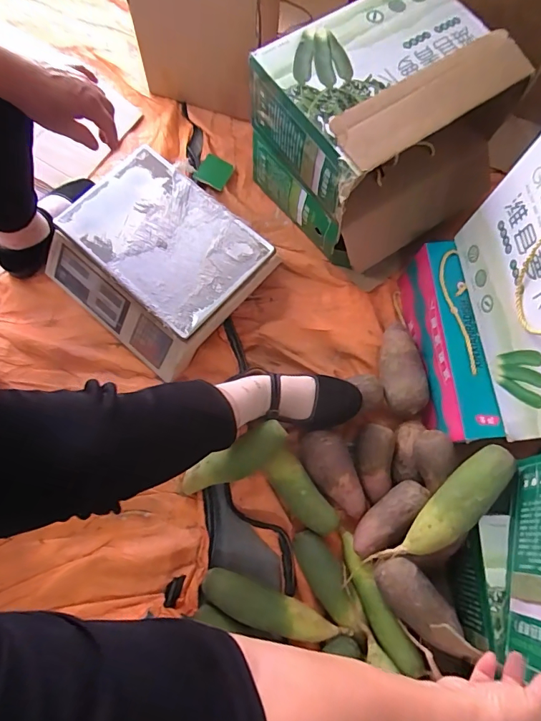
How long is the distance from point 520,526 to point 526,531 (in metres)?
0.016

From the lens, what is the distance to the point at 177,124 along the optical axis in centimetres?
93.6

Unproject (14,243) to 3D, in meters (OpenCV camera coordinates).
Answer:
(-0.467, -0.214, 0.748)

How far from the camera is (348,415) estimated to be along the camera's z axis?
66.5 centimetres

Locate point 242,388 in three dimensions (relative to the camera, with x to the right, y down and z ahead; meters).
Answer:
(-0.042, 0.042, 0.620)

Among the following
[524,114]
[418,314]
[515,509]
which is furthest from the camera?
[524,114]

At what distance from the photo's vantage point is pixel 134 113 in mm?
966

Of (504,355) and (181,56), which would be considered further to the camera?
(181,56)

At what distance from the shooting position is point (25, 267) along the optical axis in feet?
2.632

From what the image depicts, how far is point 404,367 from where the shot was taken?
27.97 inches

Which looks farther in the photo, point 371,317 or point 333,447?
point 371,317

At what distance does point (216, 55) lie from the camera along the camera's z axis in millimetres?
804

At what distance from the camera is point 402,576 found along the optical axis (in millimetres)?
574

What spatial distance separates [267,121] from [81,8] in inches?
30.62

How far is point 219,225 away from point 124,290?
0.672ft

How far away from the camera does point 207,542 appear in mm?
685

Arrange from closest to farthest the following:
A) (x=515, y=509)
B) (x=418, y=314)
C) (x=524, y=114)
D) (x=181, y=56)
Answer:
(x=515, y=509)
(x=418, y=314)
(x=181, y=56)
(x=524, y=114)

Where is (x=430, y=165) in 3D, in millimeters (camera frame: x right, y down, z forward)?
(297, -362, 760)

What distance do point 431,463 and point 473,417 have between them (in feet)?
0.312

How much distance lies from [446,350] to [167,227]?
0.531 meters

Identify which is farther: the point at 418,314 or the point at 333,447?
the point at 418,314

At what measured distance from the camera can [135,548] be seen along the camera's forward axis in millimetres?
688

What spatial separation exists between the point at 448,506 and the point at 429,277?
0.373m
